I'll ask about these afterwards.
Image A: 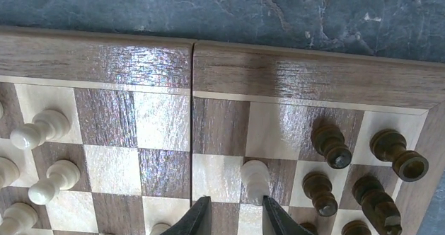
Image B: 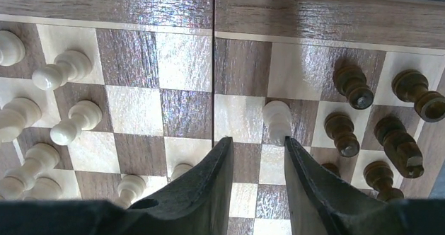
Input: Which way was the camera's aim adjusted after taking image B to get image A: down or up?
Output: Up
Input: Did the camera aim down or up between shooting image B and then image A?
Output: Up
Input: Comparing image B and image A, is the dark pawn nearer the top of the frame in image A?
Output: No
